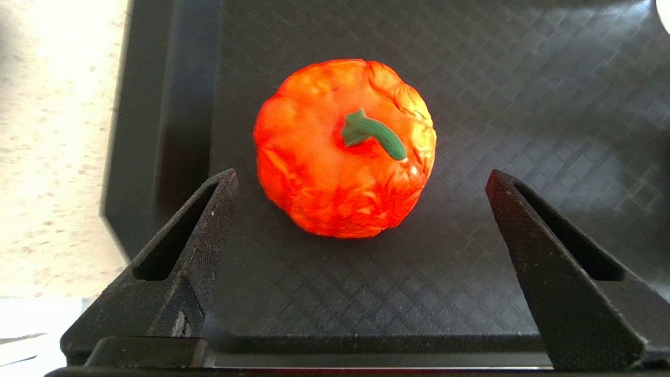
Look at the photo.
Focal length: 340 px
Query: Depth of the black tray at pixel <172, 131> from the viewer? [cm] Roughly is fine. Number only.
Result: 16
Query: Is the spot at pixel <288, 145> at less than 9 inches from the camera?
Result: yes
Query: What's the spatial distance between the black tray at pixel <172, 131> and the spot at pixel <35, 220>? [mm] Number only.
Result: 133
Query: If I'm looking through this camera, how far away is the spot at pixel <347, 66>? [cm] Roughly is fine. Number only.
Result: 14
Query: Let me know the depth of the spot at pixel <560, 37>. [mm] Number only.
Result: 193
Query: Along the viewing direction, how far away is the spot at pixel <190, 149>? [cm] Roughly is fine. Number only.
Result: 17
